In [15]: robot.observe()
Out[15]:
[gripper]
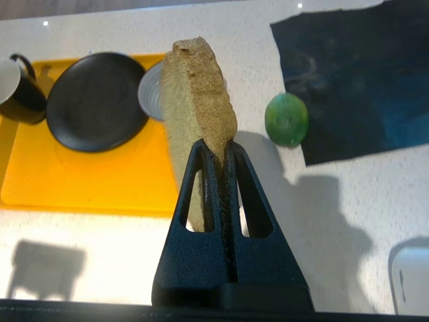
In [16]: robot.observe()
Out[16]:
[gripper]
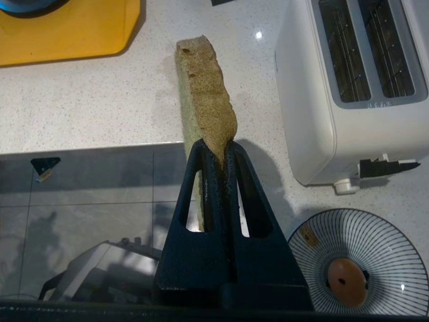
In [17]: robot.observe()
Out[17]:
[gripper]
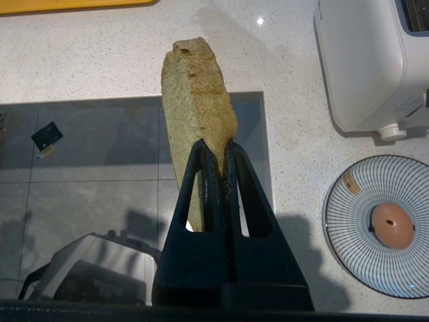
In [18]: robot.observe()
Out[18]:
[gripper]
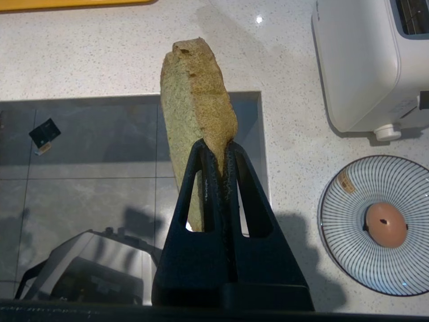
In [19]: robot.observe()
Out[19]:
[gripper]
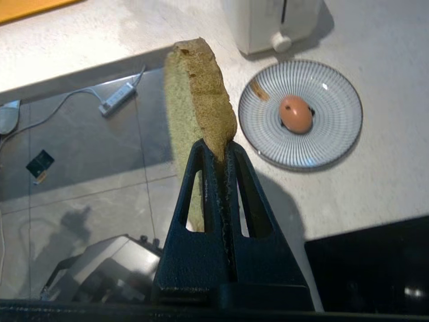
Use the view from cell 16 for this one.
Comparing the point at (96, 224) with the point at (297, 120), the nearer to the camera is the point at (297, 120).
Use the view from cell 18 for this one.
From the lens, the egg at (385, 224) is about 15 inches away.
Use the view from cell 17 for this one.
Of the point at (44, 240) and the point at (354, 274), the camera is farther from the point at (44, 240).
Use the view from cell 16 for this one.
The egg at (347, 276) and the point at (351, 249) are 2 inches apart.
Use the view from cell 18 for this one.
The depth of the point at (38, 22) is 19 inches.
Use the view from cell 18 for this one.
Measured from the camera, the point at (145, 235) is 48 inches away.
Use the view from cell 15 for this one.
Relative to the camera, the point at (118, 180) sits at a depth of 19 inches.
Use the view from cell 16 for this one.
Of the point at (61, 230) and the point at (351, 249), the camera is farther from the point at (61, 230).
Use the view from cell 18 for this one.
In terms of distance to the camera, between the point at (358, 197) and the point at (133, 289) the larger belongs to the point at (133, 289).
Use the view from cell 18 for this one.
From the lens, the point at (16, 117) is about 52 inches away.
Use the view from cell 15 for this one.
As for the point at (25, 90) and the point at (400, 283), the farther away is the point at (25, 90).
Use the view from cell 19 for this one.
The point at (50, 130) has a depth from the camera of 57 inches.
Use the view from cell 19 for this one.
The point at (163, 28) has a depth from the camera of 22 inches.
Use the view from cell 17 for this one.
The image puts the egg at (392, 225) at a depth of 15 inches.
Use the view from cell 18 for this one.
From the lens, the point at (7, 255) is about 46 inches away.
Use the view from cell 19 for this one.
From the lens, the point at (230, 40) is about 21 inches away.
